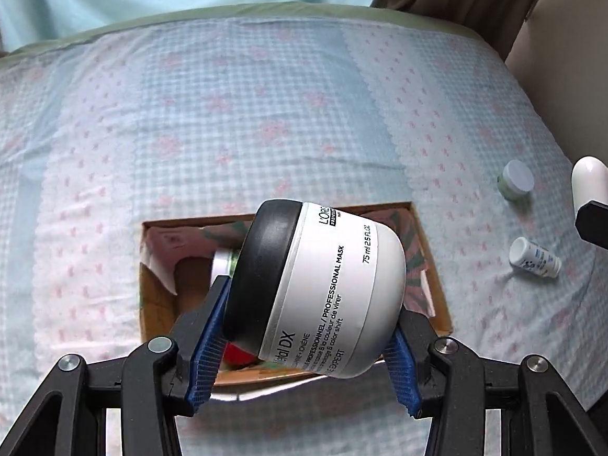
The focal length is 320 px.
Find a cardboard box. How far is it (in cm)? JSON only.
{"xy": [434, 295], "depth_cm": 33.3}
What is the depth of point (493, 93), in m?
0.653
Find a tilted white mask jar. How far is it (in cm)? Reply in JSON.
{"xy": [325, 286], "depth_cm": 8.1}
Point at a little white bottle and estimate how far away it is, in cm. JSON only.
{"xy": [535, 258], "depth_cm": 42.7}
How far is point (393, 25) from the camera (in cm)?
70.1
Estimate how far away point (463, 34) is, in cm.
76.4
